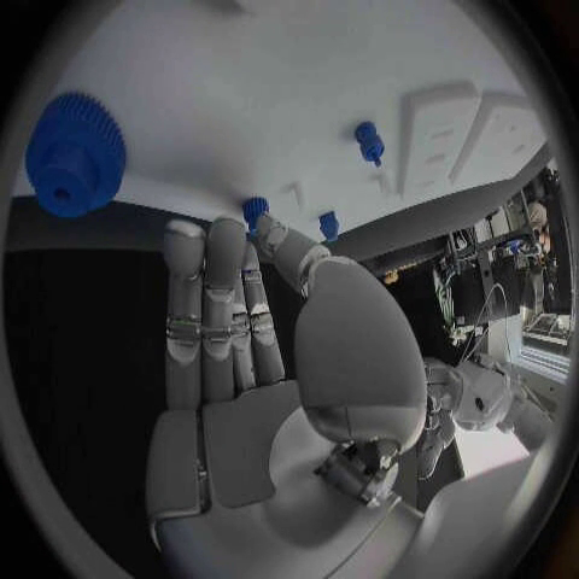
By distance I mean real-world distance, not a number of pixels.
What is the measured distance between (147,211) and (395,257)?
4.044 ft

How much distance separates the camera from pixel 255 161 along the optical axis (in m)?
0.085

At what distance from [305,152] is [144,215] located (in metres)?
0.131

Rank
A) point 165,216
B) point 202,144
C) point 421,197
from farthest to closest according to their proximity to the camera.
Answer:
point 421,197, point 165,216, point 202,144

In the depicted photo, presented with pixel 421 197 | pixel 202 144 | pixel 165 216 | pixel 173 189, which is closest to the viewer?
pixel 202 144

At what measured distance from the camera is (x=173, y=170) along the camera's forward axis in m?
0.071

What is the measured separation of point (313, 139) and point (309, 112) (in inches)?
0.65

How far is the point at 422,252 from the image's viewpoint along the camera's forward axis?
0.843 metres

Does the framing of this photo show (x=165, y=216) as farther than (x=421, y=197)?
No

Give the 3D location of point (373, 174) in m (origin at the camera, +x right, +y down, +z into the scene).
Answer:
(0.073, -0.077, 0.110)

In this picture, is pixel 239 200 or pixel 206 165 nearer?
pixel 206 165

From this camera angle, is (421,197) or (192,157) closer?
(192,157)

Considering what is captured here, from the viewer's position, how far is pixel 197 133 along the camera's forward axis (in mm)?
57

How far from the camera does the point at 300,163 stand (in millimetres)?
95

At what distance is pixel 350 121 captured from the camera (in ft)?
0.215

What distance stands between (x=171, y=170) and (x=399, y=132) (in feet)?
0.461

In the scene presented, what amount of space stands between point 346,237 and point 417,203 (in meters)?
0.132

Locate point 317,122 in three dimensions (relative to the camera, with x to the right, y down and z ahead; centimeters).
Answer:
(1.7, -7.0, 6.6)

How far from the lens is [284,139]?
7.5cm

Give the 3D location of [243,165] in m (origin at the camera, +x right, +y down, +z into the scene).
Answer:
(-0.026, -0.061, 0.087)

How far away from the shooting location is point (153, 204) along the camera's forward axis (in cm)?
8.9

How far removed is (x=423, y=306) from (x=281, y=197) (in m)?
2.692

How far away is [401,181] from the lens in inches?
4.47
